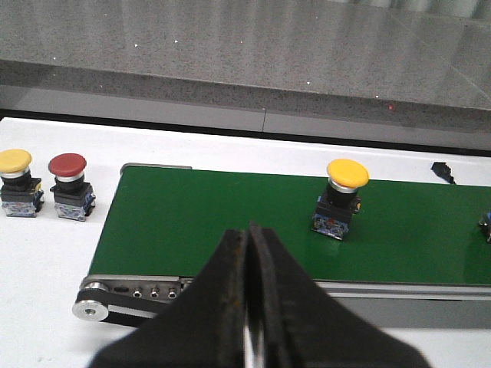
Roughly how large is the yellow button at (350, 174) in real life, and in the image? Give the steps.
True size ≈ 3.8 cm
Endpoints: (327, 166), (367, 180)
Apparent size = √((367 - 327)² + (180 - 166)²) = 42 px
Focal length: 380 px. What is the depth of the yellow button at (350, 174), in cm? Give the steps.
Distance from the camera = focal length · true size / apparent size = 380 · 3.8 / 42 = 34.4 cm
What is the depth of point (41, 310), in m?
0.354
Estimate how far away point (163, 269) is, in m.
0.324
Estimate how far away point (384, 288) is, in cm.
34.2
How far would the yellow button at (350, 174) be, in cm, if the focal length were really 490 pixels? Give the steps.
Distance from the camera = focal length · true size / apparent size = 490 · 3.8 / 42 = 44.3 cm
